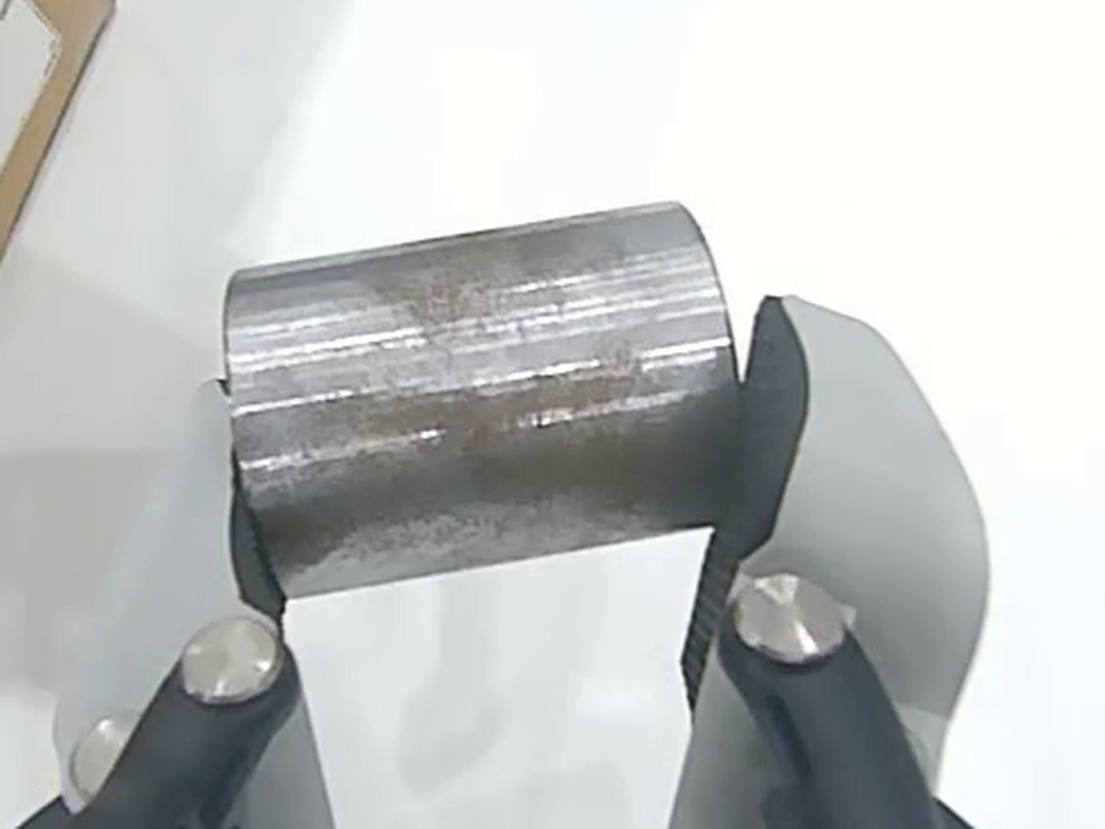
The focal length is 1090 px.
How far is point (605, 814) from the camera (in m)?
0.237
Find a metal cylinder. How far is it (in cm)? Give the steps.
Position in the image: (517, 392)
Edge pixels: (235, 439), (736, 358)
Size in pixels = √((736 − 235)² + (439 − 358)²) = 508 px
True size ≈ 4.9 cm
Depth = focal length × true size / size in pixels = 1090 × 4.9 / 508 = 10.5 cm
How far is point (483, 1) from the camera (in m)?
0.310
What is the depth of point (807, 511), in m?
0.089
